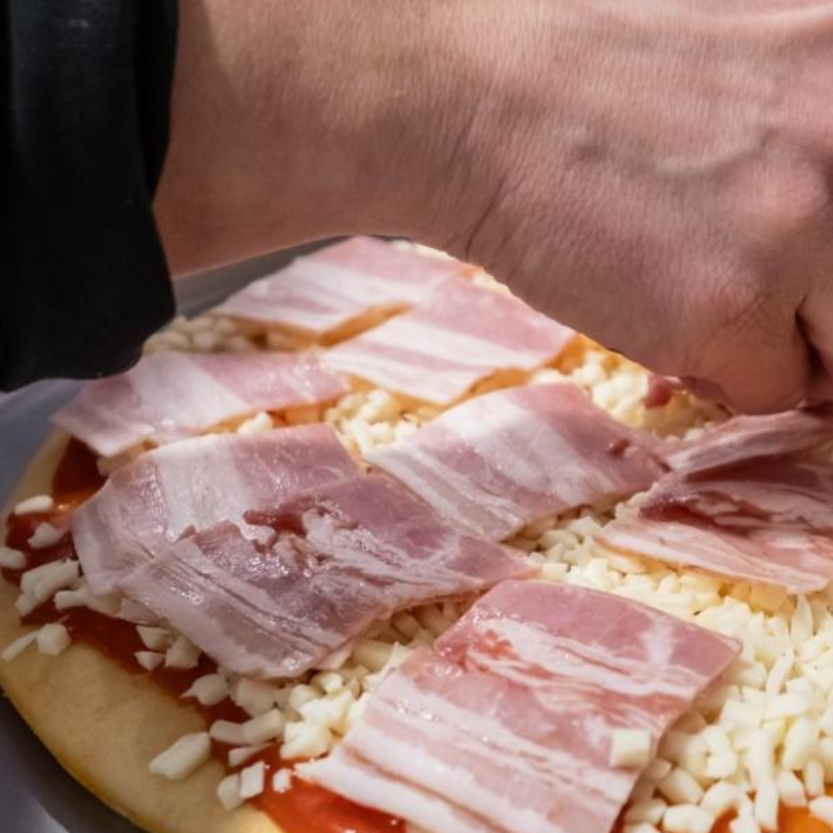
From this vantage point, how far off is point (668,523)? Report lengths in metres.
0.499 metres
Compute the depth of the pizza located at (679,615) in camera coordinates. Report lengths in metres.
0.479 metres
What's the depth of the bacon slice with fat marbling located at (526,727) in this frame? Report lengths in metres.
0.442 metres
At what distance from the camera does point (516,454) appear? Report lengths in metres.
0.521 metres
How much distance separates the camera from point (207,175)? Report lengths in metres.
0.442 metres
